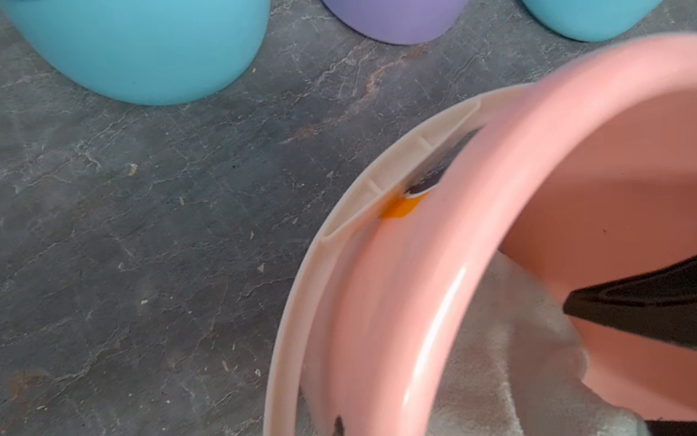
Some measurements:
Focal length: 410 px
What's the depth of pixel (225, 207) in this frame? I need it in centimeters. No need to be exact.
31 cm
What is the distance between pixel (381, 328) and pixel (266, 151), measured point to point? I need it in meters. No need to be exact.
0.27 m
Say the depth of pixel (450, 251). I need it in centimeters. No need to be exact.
7 cm
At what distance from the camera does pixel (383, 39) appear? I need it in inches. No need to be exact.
15 in
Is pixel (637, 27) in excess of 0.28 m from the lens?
yes
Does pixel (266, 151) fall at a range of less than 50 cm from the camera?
yes
